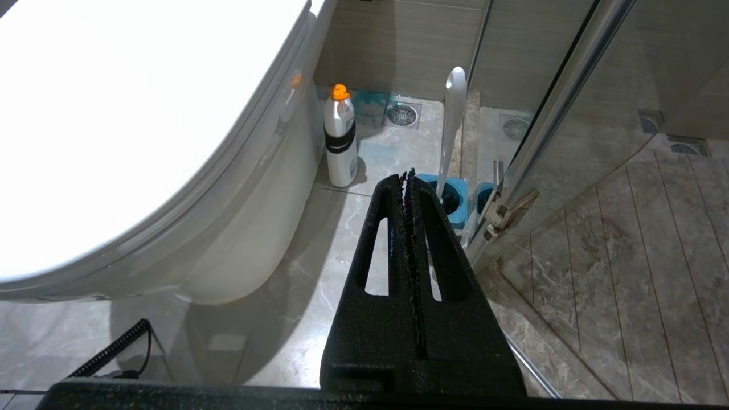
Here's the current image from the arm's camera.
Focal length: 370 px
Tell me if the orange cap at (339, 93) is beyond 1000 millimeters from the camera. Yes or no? no
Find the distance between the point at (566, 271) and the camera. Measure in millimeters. 696 millimeters
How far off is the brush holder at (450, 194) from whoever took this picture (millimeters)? 635 millimeters
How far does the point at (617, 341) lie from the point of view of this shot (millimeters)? 627 millimeters
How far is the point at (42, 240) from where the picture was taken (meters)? 0.316 meters
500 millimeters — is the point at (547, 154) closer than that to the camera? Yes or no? yes
